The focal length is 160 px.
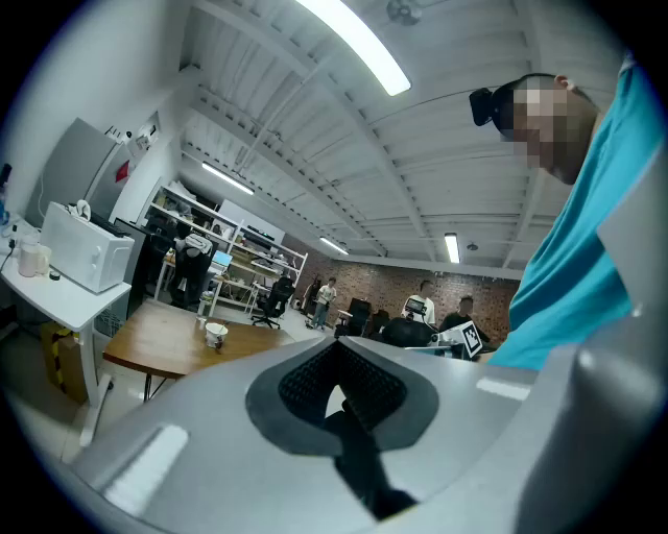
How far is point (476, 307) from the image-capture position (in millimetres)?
3183

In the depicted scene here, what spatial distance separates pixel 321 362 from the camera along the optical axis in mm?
83

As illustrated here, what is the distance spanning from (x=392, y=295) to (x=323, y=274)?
289.9 centimetres

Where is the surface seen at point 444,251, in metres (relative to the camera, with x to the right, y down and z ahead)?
(3.120, -0.356, 3.930)

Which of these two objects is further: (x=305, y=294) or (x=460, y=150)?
(x=305, y=294)

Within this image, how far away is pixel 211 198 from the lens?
4.26m

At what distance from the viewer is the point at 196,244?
2.04 meters

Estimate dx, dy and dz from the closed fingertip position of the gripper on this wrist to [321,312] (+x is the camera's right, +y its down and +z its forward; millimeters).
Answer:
(-417, 1551, 4979)

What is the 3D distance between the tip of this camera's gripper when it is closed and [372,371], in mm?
41

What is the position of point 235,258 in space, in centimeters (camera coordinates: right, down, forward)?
(-266.9, -16.9, 383.4)

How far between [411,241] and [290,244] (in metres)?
4.34

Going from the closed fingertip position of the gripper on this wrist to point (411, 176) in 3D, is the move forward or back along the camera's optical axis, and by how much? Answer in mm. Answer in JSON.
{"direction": "forward", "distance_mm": 2246}

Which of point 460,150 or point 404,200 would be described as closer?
point 460,150

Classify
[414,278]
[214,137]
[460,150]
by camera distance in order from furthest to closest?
[414,278] → [214,137] → [460,150]

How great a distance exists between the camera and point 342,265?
6228 mm

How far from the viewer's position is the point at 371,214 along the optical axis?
3.90 meters

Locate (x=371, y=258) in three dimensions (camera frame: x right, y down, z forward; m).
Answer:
(1.353, -0.231, 5.680)

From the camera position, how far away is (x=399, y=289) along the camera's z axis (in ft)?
15.38

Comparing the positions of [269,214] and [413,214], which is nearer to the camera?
[413,214]

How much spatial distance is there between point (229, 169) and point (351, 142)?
3.64 meters

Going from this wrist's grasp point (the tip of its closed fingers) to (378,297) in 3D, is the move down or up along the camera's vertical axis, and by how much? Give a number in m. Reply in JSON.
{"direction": "down", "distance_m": 1.039}

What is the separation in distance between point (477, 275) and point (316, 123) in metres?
5.20

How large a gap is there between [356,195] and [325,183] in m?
0.79

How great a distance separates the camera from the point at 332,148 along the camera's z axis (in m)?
2.46

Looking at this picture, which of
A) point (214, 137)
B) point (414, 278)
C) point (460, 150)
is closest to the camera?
point (460, 150)

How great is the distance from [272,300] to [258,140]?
3.53m

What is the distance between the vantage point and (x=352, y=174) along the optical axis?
2.90 metres
